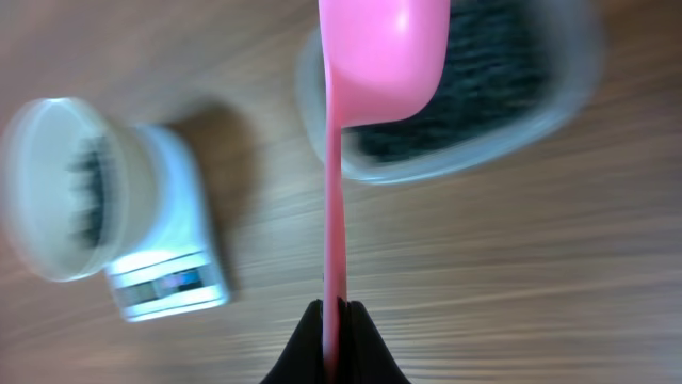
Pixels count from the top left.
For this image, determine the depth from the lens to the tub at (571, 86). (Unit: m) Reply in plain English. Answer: The camera is separated from the tub at (571, 86) by 0.176 m.
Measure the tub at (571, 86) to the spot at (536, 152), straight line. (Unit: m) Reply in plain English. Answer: The vector from the tub at (571, 86) to the spot at (536, 152) has a length of 0.077 m.
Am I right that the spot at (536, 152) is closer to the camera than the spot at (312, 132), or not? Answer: Yes.
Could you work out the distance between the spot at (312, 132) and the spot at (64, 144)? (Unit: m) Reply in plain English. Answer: A straight line from the spot at (312, 132) to the spot at (64, 144) would be 0.270 m long.
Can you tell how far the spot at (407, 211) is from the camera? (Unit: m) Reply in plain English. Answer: The estimated depth of the spot at (407, 211) from the camera is 0.287 m.
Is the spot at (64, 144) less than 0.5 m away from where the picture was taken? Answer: Yes.
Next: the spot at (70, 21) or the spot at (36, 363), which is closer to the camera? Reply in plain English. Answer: Out of the spot at (70, 21) and the spot at (36, 363), closest to the camera is the spot at (70, 21).
